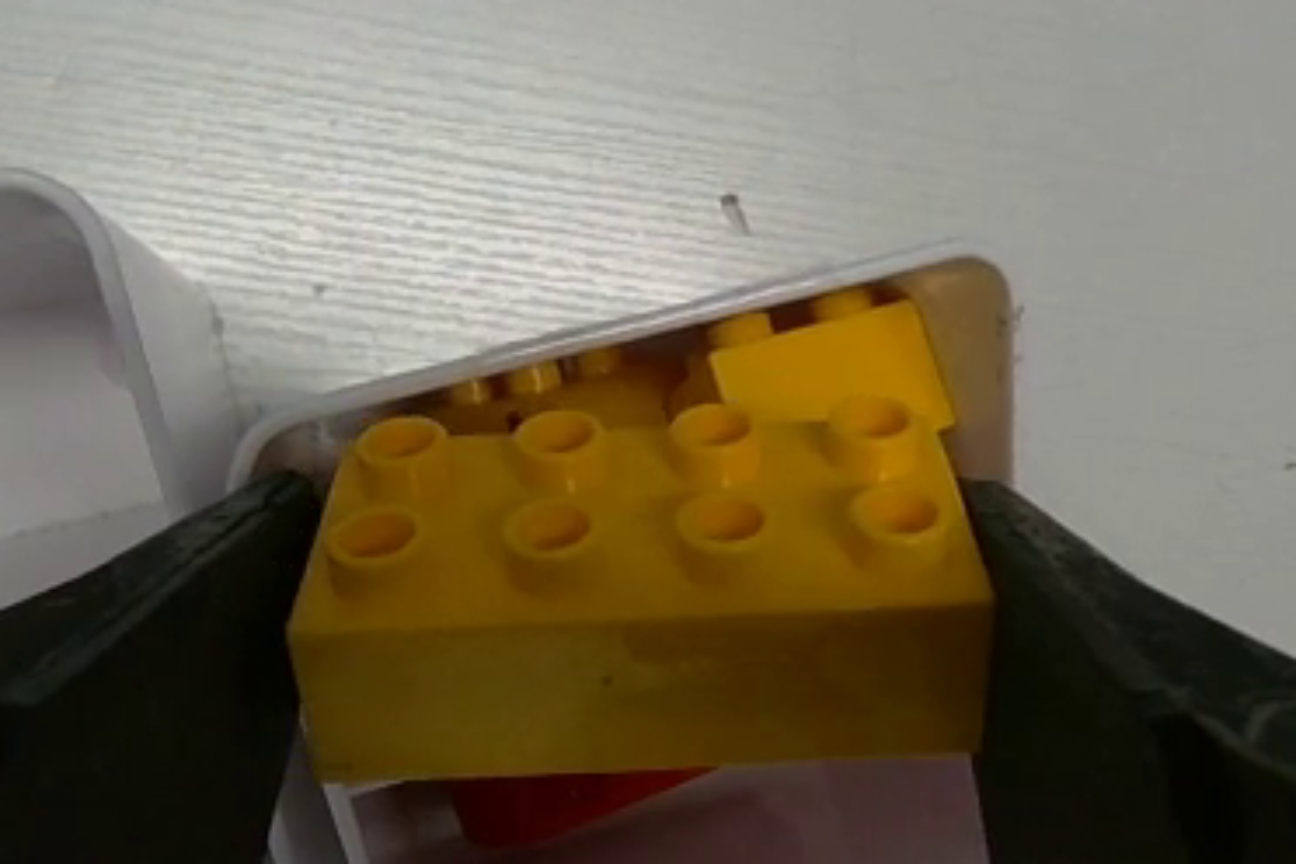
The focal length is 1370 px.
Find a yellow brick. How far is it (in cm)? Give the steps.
Position in the image: (569, 594)
Opposite edges: (296, 603), (985, 571)
Size in the image = √((985 − 296)² + (603 − 571)²) = 690 px
Real size ≈ 6.4 cm
Distance = focal length × real size ÷ size in the image = 1370 × 6.4 ÷ 690 = 12.7 cm
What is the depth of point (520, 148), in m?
0.29
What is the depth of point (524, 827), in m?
0.24
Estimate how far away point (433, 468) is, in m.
0.14
